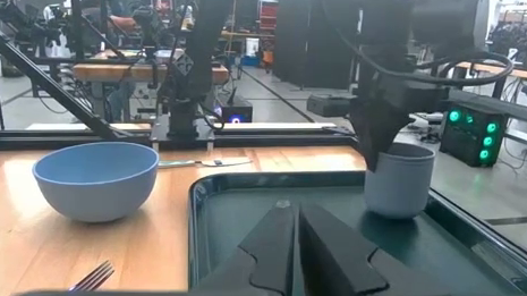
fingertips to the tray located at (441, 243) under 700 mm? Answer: Yes
